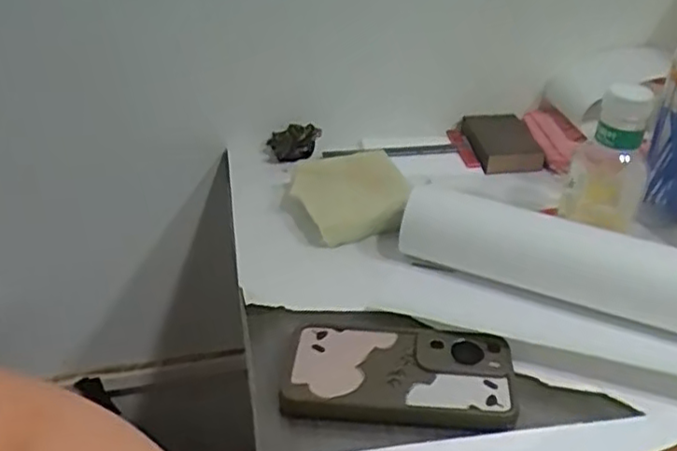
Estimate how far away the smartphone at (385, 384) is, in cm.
47.4
